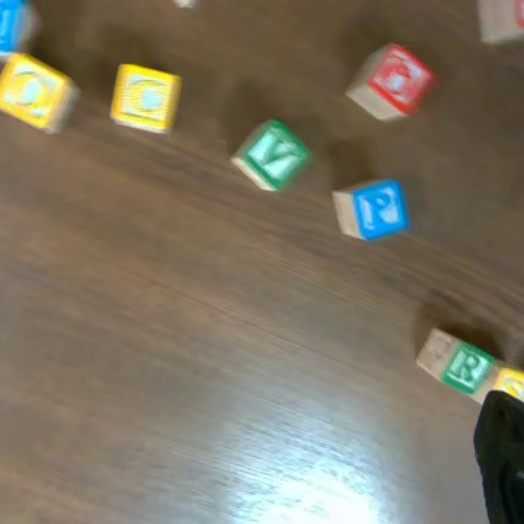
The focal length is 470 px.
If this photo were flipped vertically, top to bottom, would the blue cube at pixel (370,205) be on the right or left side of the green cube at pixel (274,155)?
right
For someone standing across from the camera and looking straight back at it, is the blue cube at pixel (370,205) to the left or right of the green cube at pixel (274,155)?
left
